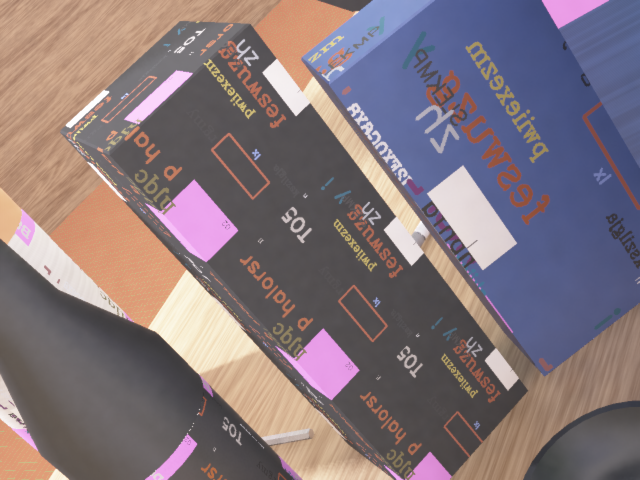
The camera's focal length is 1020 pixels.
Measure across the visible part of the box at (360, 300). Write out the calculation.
True size ≈ 21.6 cm
Endpoints: (138, 59), (486, 437)
Size in pixels = √((486 − 138)² + (437 − 59)²) = 514 px
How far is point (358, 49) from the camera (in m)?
0.375
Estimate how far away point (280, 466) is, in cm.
40.1
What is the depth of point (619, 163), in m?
0.415
